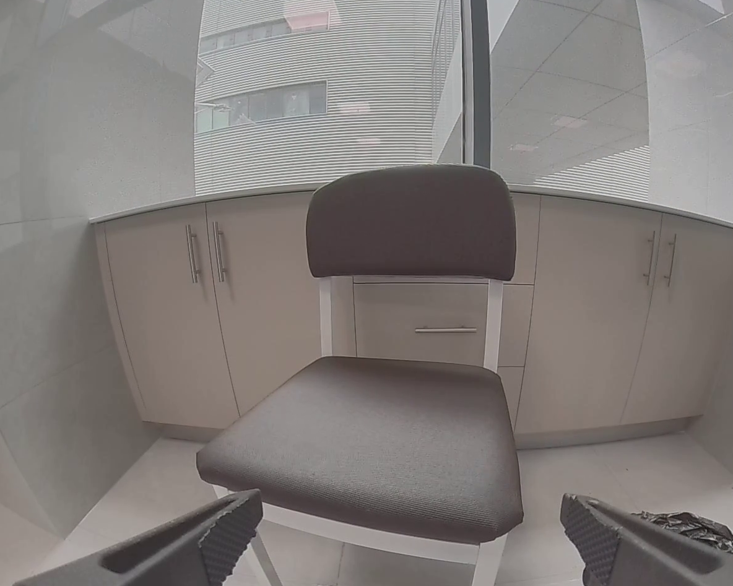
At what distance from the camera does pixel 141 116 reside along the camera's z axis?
98.1 cm

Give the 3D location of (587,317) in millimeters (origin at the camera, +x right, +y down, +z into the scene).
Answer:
(582, 50, 731)

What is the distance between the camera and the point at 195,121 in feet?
4.18

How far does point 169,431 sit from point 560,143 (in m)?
1.86

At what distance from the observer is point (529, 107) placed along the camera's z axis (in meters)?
1.09

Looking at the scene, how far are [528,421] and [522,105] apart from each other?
1165 millimetres

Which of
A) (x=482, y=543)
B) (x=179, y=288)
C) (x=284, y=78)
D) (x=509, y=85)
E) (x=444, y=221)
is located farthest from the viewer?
(x=284, y=78)

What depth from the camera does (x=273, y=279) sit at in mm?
797

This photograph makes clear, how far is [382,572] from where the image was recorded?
0.53 metres

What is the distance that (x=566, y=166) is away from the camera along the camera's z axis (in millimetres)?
1116

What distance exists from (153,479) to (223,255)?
0.74m

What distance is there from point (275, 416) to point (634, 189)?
5.185ft

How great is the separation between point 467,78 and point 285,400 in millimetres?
1251

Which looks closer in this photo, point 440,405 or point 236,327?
point 440,405

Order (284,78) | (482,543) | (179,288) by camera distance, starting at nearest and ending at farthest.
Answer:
(482,543), (179,288), (284,78)

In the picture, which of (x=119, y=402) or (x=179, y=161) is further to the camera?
(x=179, y=161)

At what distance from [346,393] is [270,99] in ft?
4.15

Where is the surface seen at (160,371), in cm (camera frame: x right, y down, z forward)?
(-64.7, 22.4, 89.9)

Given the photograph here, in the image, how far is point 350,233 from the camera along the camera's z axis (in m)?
0.60

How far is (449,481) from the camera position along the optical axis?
0.27 m

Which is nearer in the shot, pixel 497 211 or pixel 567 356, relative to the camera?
pixel 497 211

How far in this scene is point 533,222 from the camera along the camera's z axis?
0.70 metres

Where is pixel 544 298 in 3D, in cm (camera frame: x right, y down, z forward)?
(44.6, 0.4, 73.7)
